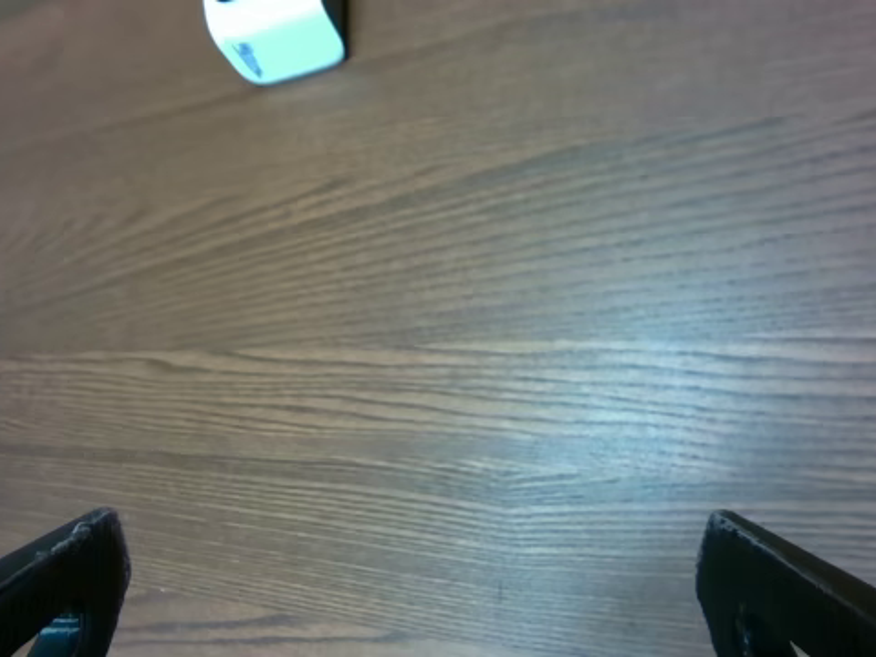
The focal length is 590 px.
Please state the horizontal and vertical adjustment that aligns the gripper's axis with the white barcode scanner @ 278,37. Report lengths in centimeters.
Move 9.6 cm to the left and 8.4 cm up.
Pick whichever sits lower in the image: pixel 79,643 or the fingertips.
In the image, pixel 79,643 appears lower than the fingertips.
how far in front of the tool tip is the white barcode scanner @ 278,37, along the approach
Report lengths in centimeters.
About 39.6 cm along the axis.
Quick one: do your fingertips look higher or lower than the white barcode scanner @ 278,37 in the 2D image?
The fingertips are lower in the 2D image.
